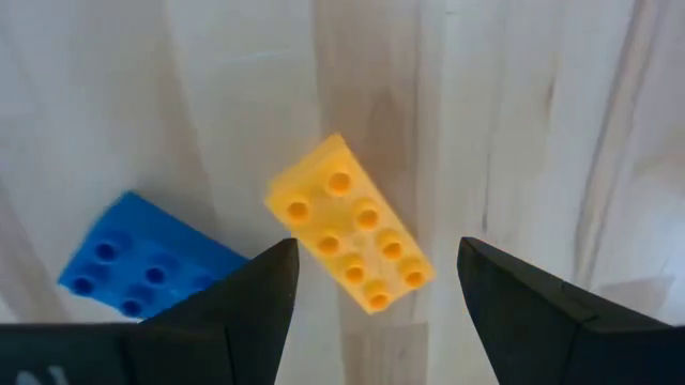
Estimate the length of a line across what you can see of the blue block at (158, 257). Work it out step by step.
Actual size ≈ 3.7 cm
Endpoints: (125, 315), (180, 221)
Size in pixels = sqrt((180 - 125)^2 + (315 - 221)^2) = 109 px
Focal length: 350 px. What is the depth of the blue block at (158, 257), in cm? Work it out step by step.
Depth = focal length * actual size / size in pixels = 350 * 3.7 / 109 = 11.9 cm
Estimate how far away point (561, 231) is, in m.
0.160
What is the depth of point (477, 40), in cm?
12.0
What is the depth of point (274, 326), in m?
0.081
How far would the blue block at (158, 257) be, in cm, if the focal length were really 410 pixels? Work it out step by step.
Depth = focal length * actual size / size in pixels = 410 * 3.7 / 109 = 13.9 cm
